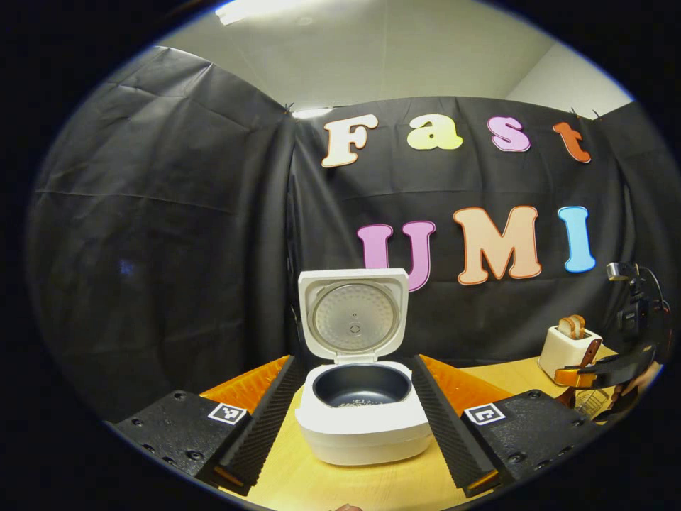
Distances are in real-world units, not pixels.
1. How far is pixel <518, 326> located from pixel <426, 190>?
about 708 mm
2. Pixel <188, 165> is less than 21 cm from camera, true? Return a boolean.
false
